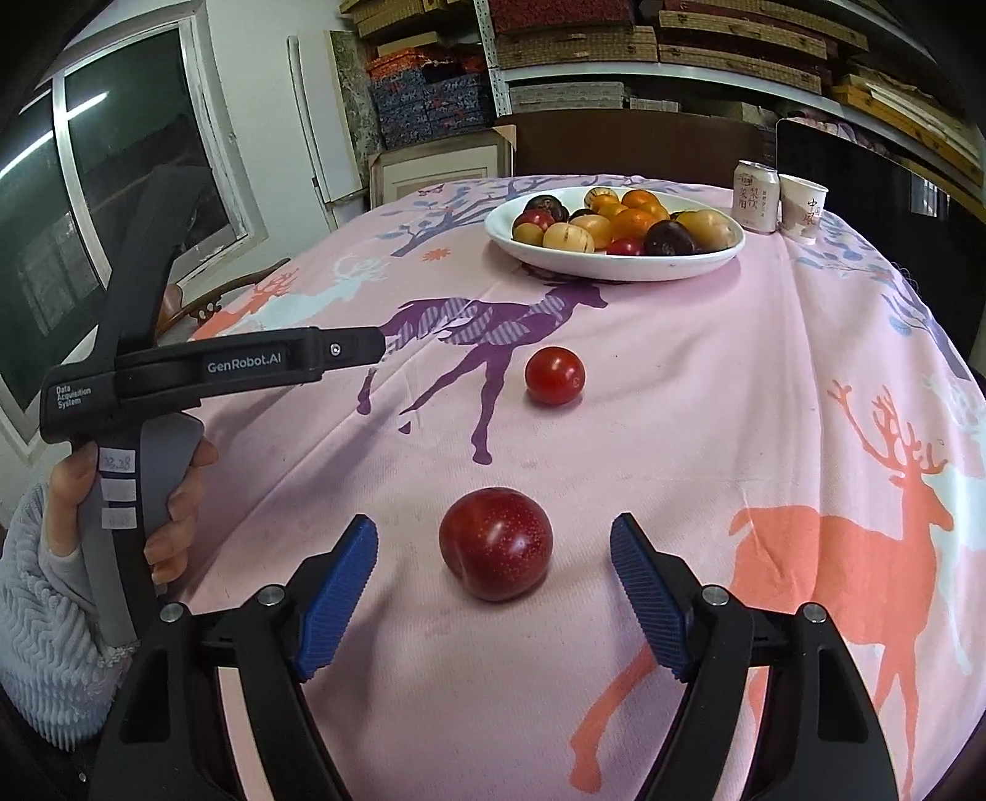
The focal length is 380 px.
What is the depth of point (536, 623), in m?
0.12
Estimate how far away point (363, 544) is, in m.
0.10
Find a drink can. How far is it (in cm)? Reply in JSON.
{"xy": [755, 198], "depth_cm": 32.3}
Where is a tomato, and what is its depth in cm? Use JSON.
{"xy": [555, 376], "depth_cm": 18.2}
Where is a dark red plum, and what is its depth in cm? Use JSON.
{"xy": [497, 552], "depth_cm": 11.0}
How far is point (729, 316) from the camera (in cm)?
23.2
